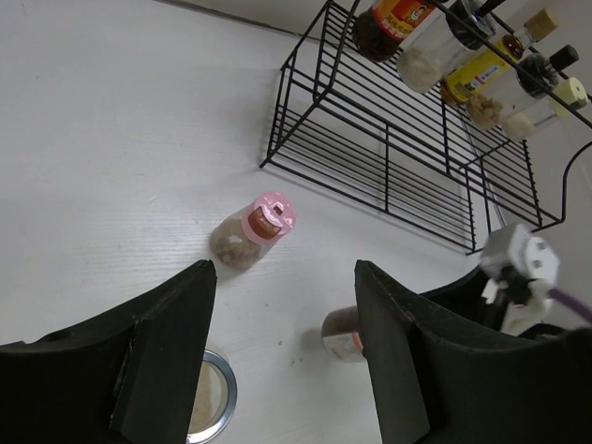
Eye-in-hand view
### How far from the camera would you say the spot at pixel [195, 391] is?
I'd say 0.119 meters.

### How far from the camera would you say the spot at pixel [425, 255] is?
I'd say 0.610 meters.

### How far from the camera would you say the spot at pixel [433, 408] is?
I'd say 0.064 meters.

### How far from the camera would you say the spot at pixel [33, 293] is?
I'd say 0.326 meters.

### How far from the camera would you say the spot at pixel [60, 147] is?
I'd say 0.382 meters.

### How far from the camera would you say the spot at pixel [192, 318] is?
I'd say 0.116 meters.

